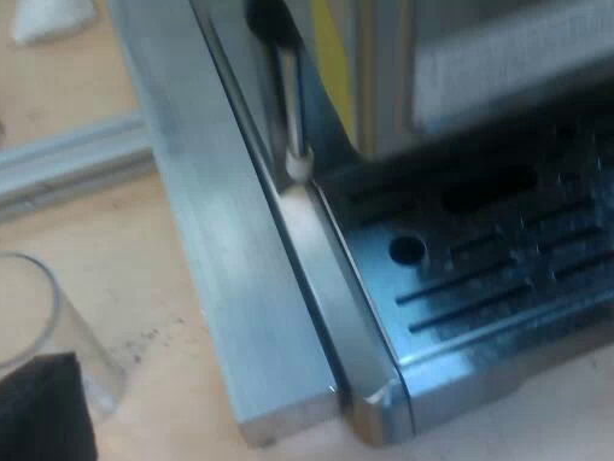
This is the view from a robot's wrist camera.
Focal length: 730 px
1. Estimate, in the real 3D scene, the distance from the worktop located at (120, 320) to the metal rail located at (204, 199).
About 3.5 inches.
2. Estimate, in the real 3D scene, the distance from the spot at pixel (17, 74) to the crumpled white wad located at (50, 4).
About 2.1 inches.
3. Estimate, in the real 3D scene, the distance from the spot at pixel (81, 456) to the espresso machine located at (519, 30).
About 5.4 inches.
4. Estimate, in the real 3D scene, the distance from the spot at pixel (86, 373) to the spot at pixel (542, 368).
About 8.8 inches.
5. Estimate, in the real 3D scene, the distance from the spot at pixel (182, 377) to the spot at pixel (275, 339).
About 3.0 inches.
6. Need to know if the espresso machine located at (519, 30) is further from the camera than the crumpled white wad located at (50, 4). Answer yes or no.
No.
